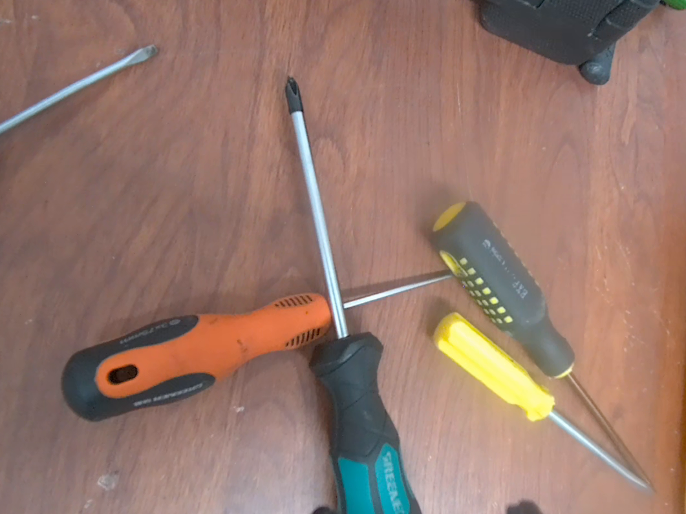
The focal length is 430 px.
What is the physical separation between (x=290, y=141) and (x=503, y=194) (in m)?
0.11

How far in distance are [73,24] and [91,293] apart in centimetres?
9.3

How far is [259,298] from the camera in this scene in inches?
7.26

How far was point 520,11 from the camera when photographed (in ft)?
0.66

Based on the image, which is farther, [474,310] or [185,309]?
[474,310]

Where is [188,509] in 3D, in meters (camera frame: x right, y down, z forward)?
(-0.054, 0.086, 0.169)

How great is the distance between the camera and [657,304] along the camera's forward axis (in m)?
0.23

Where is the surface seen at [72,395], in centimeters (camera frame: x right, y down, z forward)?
(-7.8, 3.9, 14.6)

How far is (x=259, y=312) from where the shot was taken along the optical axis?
16.8 cm

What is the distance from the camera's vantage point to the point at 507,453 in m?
0.20

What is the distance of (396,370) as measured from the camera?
192mm

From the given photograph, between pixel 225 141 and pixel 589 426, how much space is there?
221 mm

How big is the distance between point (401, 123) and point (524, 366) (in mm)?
129

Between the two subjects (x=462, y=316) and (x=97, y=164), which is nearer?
(x=97, y=164)

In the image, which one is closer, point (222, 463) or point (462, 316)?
point (222, 463)

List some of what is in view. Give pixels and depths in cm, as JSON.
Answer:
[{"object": "counter", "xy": [19, 509], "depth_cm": 16.0}, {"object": "orange driver", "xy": [192, 350], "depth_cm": 15.4}, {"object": "teal driver", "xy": [379, 497], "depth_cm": 15.4}]

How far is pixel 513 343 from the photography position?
20.7cm

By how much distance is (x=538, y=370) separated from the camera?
20.8cm
